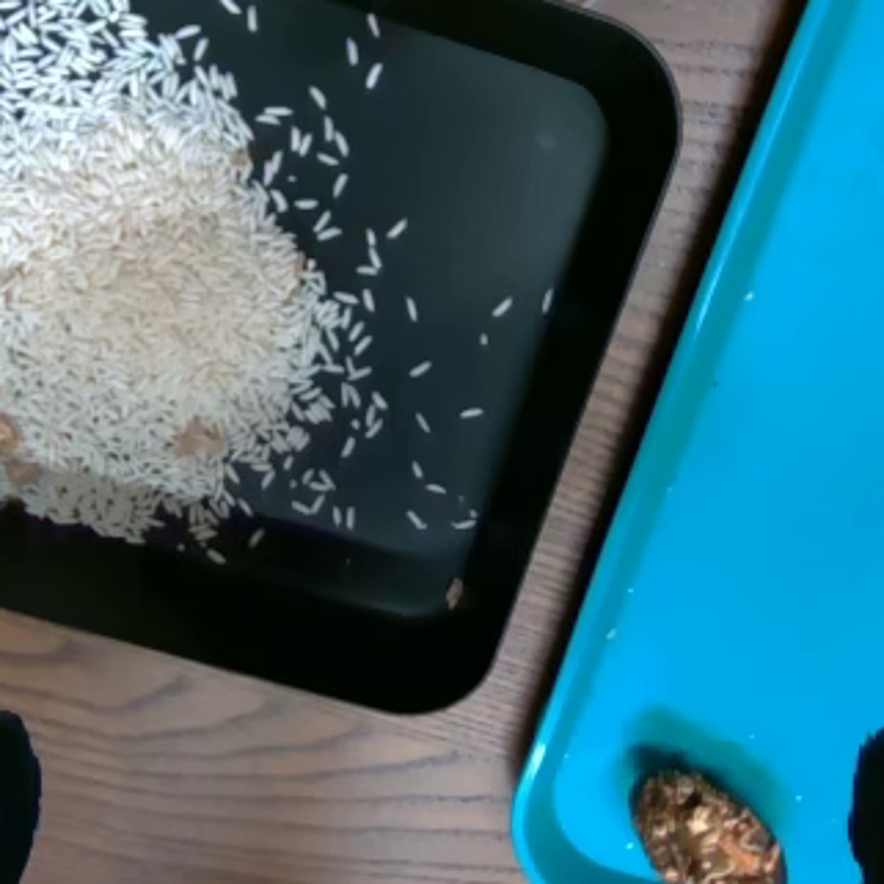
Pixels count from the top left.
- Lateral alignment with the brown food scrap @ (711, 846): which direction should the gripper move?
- right
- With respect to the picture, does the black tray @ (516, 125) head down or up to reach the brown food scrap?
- down
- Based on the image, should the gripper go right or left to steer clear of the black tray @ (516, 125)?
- left
